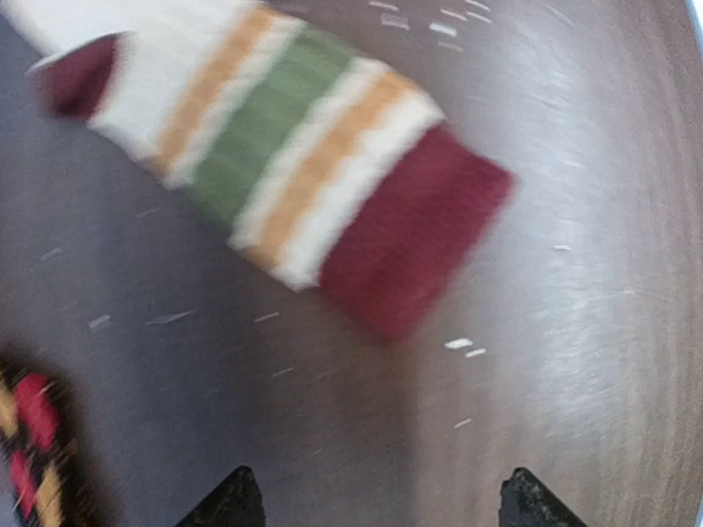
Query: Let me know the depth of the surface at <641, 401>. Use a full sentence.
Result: The distance from the camera to the surface at <641, 401> is 0.135 m.
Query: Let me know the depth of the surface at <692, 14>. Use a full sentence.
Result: The distance from the camera to the surface at <692, 14> is 0.120 m.
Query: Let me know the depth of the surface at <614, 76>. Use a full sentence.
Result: The distance from the camera to the surface at <614, 76> is 0.130 m.
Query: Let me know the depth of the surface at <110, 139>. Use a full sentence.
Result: The distance from the camera to the surface at <110, 139> is 0.167 m.
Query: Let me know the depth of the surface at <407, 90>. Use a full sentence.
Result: The distance from the camera to the surface at <407, 90> is 0.143 m.
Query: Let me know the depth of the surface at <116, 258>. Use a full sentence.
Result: The distance from the camera to the surface at <116, 258> is 0.170 m.
